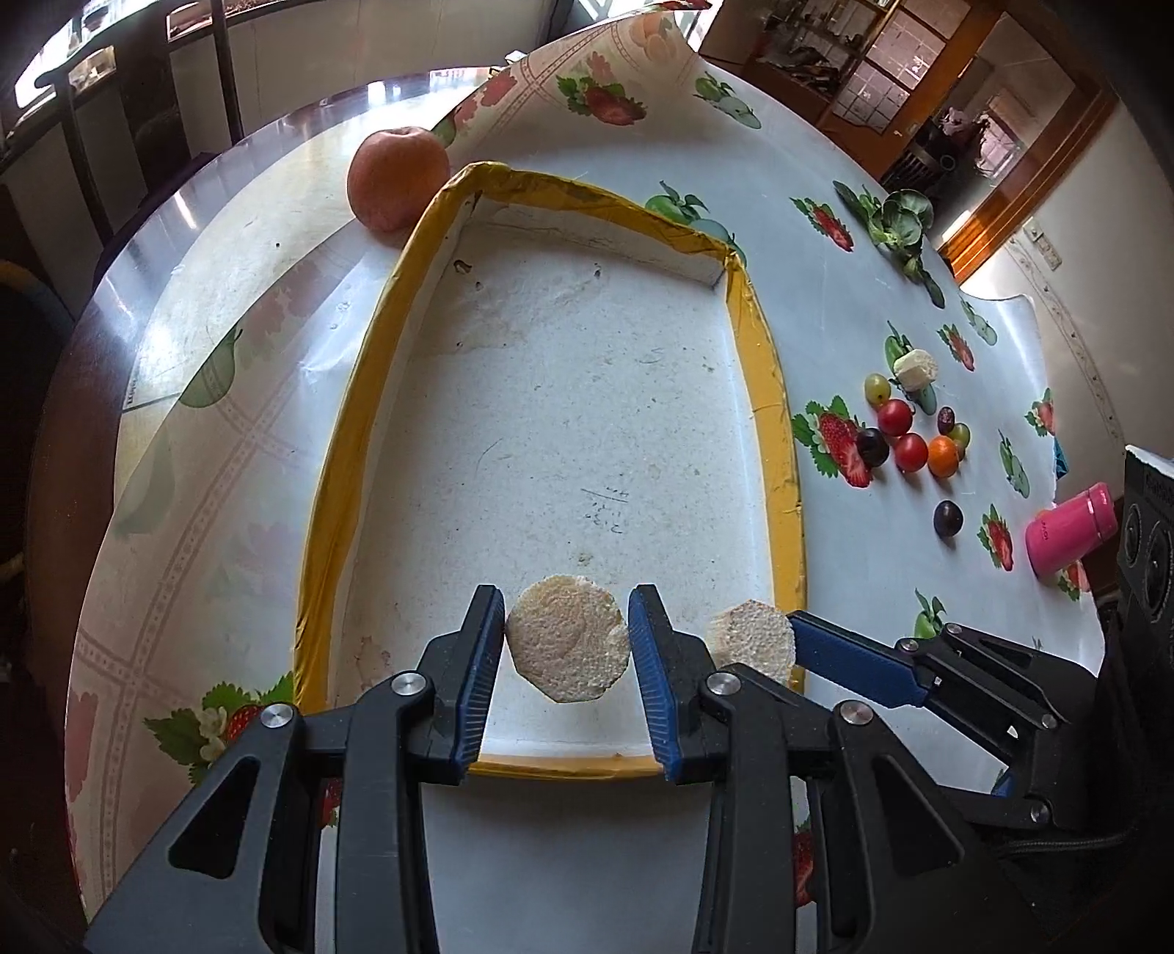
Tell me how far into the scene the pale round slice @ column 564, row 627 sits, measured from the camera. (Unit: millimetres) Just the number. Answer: 119
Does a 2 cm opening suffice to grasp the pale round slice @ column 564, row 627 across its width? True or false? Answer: false
